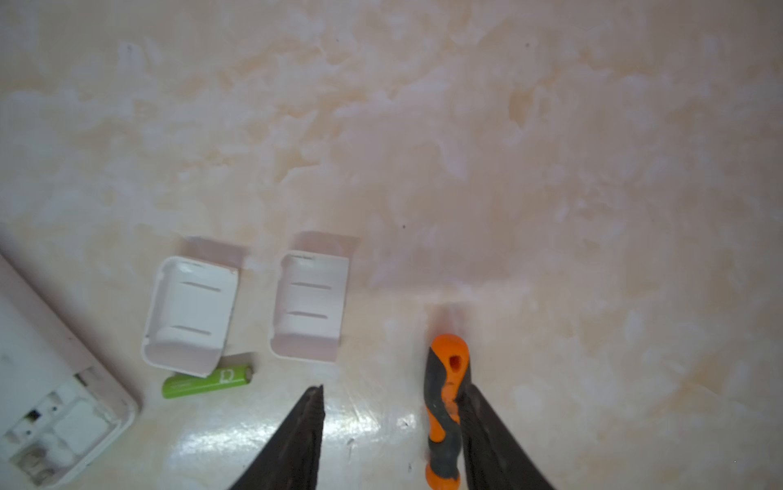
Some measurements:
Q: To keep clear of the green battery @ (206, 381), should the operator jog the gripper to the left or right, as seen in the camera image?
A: right
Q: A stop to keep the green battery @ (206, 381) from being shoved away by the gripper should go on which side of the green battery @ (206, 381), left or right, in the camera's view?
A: left
